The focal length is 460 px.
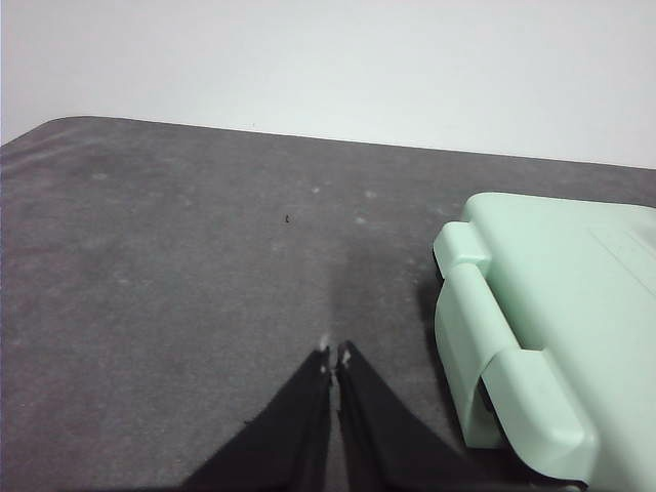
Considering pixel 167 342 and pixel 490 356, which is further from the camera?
pixel 167 342

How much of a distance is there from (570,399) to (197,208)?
372 millimetres

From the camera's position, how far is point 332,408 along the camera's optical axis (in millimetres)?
271

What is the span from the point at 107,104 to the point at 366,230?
449 millimetres

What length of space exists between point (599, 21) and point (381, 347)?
0.596 metres

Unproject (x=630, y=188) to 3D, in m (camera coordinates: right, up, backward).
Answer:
(0.404, 0.080, -0.641)

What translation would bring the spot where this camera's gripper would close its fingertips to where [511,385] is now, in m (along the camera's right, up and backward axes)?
(0.073, -0.029, -0.074)

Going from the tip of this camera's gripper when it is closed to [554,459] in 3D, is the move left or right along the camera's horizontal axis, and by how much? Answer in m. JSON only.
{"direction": "right", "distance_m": 0.080}

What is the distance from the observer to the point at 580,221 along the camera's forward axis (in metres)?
0.316

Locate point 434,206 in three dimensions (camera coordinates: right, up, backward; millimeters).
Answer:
(111, 45, -526)

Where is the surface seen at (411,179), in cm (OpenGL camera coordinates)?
(9.6, 8.5, -59.0)

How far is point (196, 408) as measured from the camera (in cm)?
25.9

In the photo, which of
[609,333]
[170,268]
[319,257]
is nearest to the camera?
[609,333]

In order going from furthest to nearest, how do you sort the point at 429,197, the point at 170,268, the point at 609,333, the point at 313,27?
the point at 313,27
the point at 429,197
the point at 170,268
the point at 609,333

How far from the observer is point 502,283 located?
10.28 inches

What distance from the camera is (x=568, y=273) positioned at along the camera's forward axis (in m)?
0.255

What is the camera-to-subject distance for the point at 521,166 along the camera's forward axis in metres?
0.676

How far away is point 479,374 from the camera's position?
22.2cm

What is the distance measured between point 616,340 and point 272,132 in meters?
0.578

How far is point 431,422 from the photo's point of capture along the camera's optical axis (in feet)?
0.875

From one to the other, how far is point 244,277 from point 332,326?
8.7 centimetres

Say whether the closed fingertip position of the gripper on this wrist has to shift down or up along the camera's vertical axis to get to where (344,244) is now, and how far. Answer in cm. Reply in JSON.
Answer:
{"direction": "up", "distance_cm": 3.2}

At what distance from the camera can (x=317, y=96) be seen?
67.4 centimetres

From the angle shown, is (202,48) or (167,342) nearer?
(167,342)

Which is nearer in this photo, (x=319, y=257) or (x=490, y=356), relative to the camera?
(x=490, y=356)

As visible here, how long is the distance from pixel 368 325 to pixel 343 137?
433 millimetres

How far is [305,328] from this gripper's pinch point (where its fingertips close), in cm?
20.6
